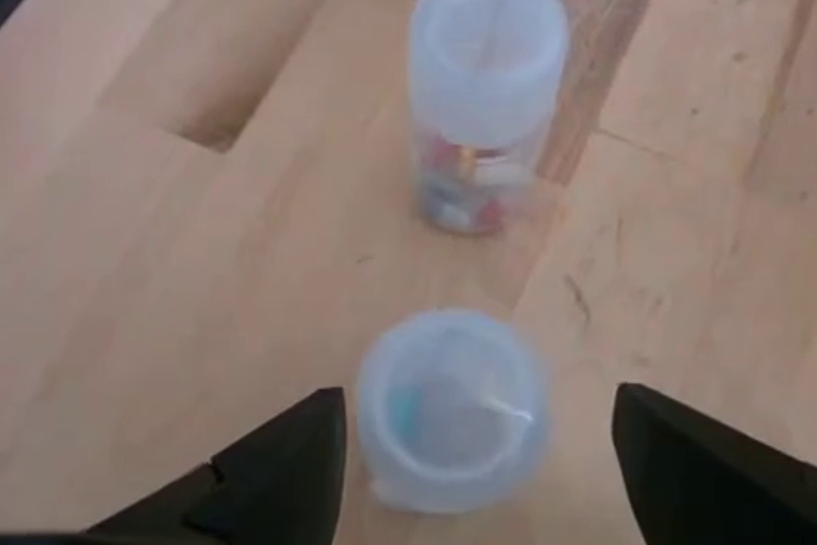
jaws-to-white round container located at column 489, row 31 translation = Right by 0.3cm, up by 6.5cm, forward by 3.4cm.
